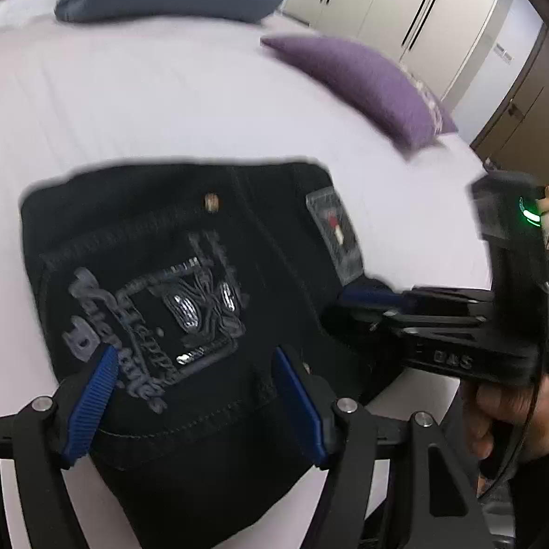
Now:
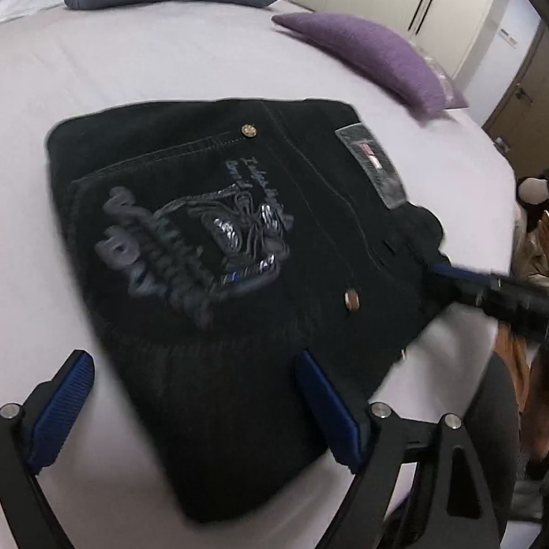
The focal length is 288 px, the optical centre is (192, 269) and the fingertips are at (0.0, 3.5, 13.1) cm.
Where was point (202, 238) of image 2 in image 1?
[163, 319]
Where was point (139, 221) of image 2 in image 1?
[102, 305]
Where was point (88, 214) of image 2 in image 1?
[55, 297]
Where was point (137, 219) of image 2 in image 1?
[100, 304]
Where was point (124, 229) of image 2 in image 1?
[87, 319]
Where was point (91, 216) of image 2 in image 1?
[58, 298]
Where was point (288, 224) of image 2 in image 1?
[245, 303]
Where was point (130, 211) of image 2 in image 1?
[93, 295]
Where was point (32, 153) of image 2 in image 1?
[8, 211]
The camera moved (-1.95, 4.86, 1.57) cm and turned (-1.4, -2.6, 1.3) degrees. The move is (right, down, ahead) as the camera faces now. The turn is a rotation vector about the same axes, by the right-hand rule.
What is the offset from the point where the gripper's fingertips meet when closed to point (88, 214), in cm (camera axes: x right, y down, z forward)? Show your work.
Same point in image 1: (55, 297)
Lens distortion: too large to triangulate
Estimated depth ≈ 15.8 cm
Right of the camera ≈ -6.1 cm
Down from the camera ≈ -3.2 cm
From the fingertips = (right, down, depth) - fingertips = (-6.1, -3.2, 15.8) - (0.0, 3.5, 13.1) = (-6.1, -6.7, 2.7) cm
Between the fingers? no
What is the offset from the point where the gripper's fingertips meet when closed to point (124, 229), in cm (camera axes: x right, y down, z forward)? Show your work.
Same point in image 1: (87, 319)
Lens distortion: small
With the camera's turn undone = (87, 319) rotated by (1.4, 2.6, -1.3) degrees = (103, 313)
Parallax in y = 313 - 229 = 84 px
Pixels from centre = 313 - 269 = 44 px
Depth = (focal length · move down - pixels from centre · move ahead) / parallax = (288 · 4.86 - 44 · 1.57) / 84 = (1399.68 - 69.08) / 84 = 1330.6 / 84 = 15.8 cm
Right of the camera = (x - centre x) · depth / focal length = (124 - 192) · 15.8 / 288 = -3.7 cm
Down from the camera = (y - centre y) · depth / focal length = (229 - 269) · 15.8 / 288 = -2.2 cm
From the fingertips = (right, down, depth) - fingertips = (-3.7, -2.2, 15.8) - (0.0, 3.5, 13.1) = (-3.7, -5.7, 2.7) cm
Between the fingers? no
